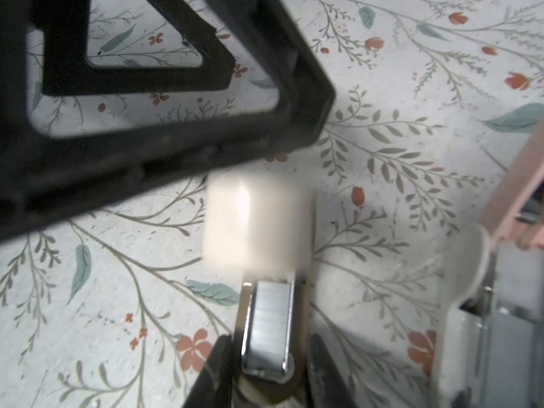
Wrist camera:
the pink stapler at (504, 338) camera range ... 77 millimetres.
distant one of point (389, 51), point (284, 339) ... Point (389, 51).
point (510, 260) range from camera ... 82 millimetres.
sensor-to-point (125, 247) distance ... 128 millimetres.
depth at point (192, 397) ... 64 millimetres.
